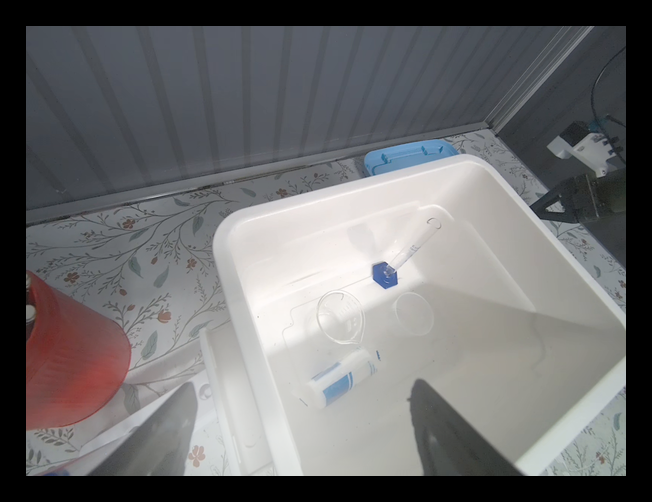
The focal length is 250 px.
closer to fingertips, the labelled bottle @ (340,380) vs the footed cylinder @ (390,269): labelled bottle
